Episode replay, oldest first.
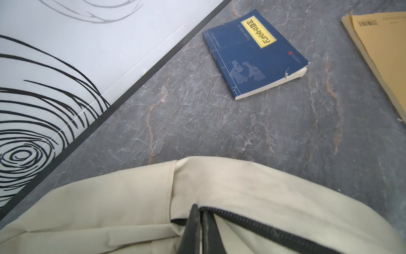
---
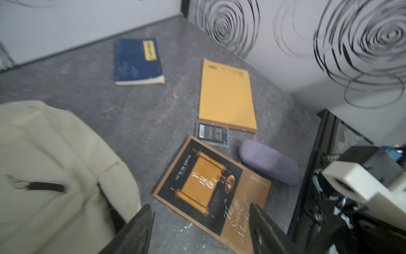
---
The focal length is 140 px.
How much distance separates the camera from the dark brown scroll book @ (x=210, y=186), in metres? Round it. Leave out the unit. 0.30
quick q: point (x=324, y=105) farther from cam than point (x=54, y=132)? yes
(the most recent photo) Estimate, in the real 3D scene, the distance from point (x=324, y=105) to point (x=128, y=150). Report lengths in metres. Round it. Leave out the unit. 0.68
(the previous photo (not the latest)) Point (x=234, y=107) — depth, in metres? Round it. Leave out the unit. 0.24
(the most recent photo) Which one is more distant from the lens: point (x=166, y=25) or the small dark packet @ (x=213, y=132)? point (x=166, y=25)
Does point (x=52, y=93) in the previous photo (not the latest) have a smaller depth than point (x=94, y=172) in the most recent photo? yes
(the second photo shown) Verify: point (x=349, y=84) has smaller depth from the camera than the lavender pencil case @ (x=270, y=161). no
